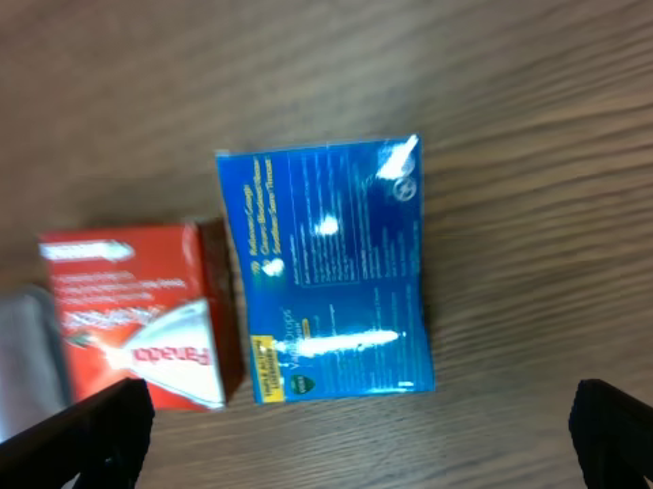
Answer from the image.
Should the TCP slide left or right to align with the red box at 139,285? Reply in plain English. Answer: I'd say left.
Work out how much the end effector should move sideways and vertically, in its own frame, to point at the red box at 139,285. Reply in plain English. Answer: Move the gripper 9.4 cm to the left and 2.5 cm down.
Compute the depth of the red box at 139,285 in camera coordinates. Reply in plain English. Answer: Somewhere near 19.0 cm.
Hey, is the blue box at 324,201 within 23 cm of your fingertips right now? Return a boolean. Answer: True
